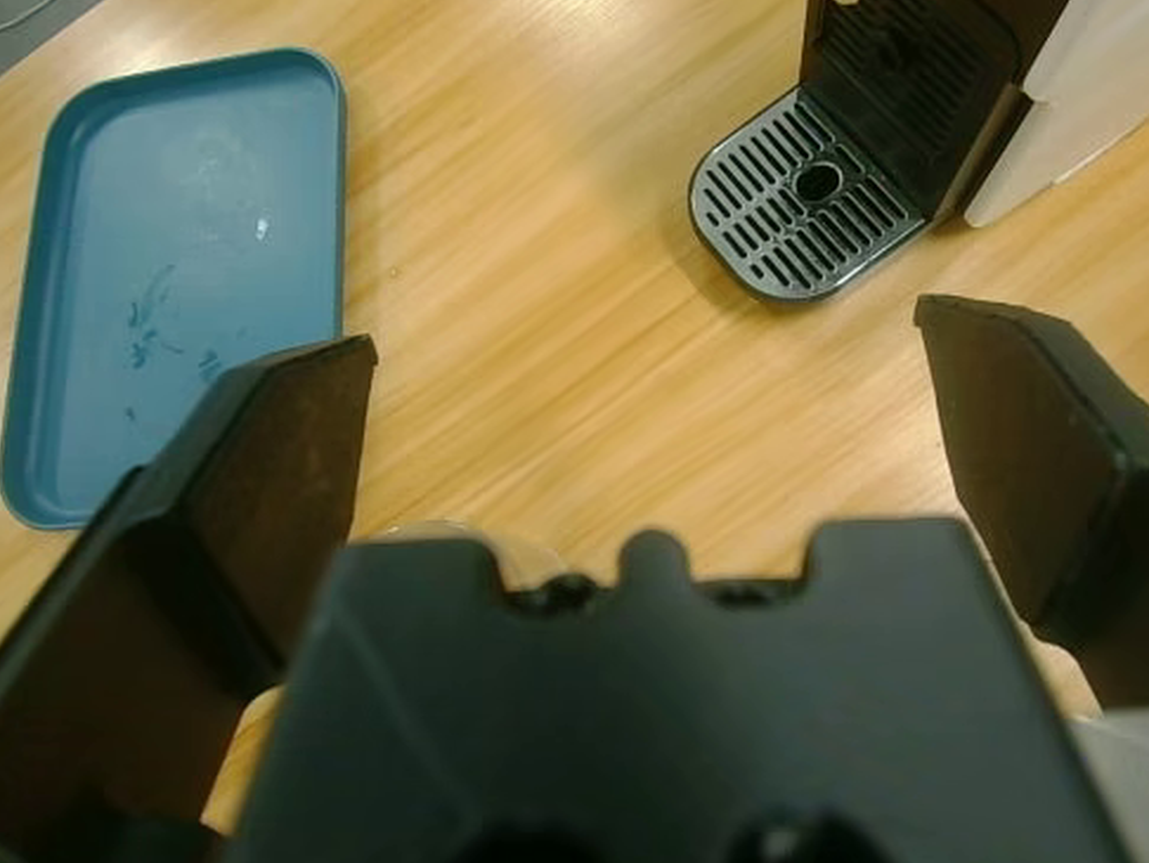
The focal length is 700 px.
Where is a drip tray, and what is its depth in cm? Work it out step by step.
Location: (793, 209)
Endpoints: (731, 136), (855, 275)
Span in the image = √((855 - 731)² + (275 - 136)²) = 186 px
Physical span ≈ 8.2 cm
Depth = focal length × physical span / span in the image = 700 × 8.2 / 186 = 30.9 cm
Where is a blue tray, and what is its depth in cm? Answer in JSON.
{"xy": [190, 199], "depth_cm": 36.3}
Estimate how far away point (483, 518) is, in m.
0.31
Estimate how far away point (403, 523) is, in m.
0.31
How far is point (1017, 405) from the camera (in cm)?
9.3
